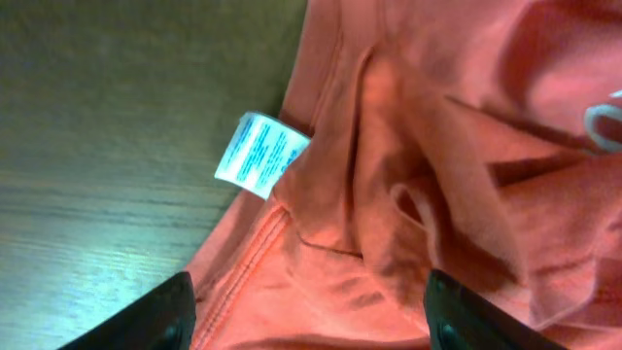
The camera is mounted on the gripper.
How far ahead along the tool axis is the small white neck tag at 266,145 from the TCP (centimeters)? Tell me briefly. About 5.4 centimetres.
Relative to my gripper, is the small white neck tag at 266,145 on the left or the right? Tell me briefly. Left!
The small white neck tag at 266,145 relative to the end effector axis, up/down, as seen from the wrist camera (centimeters)? Answer in a sentence. You need 2.5 centimetres up.
